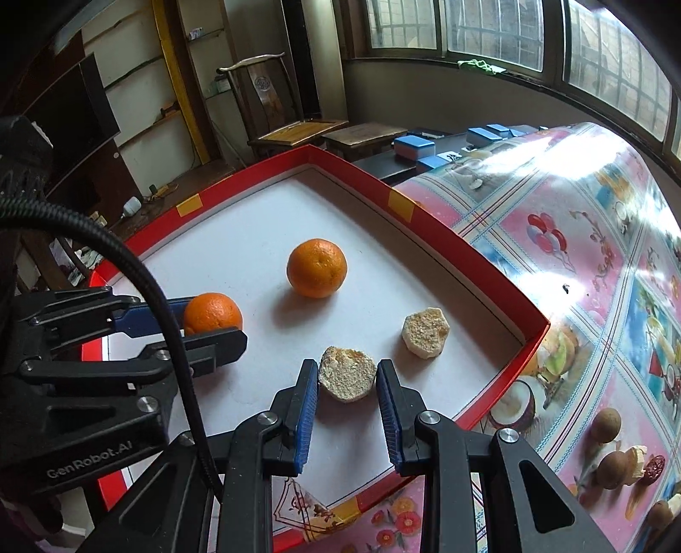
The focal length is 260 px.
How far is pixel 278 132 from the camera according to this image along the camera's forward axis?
124.3 cm

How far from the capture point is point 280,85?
3.676 feet

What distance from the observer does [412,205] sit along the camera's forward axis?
163 millimetres

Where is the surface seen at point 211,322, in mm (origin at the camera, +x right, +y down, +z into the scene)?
(-65, 10, 118)

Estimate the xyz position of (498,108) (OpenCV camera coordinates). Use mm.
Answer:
(730, -911, 812)

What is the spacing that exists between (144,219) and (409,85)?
176.4 centimetres

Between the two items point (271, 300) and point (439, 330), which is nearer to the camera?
point (439, 330)

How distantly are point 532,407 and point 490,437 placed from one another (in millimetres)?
72

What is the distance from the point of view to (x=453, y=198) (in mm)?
196

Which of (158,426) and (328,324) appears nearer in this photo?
(158,426)

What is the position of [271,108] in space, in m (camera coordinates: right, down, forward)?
(-0.413, -1.128, 1.173)

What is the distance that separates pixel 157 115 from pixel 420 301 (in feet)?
6.377

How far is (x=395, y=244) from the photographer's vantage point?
179 millimetres

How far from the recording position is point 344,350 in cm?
12.1

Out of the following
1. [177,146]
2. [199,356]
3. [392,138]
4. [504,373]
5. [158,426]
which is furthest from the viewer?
[177,146]

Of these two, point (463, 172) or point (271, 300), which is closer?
point (271, 300)

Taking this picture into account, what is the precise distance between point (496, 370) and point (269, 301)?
0.141m

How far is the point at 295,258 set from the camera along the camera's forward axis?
0.462 ft

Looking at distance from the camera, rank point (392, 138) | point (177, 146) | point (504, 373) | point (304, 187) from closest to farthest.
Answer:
1. point (504, 373)
2. point (304, 187)
3. point (392, 138)
4. point (177, 146)

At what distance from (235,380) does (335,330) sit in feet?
0.208

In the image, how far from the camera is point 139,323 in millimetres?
107

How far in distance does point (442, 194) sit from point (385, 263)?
9.2cm

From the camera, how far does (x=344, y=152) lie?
3.474ft
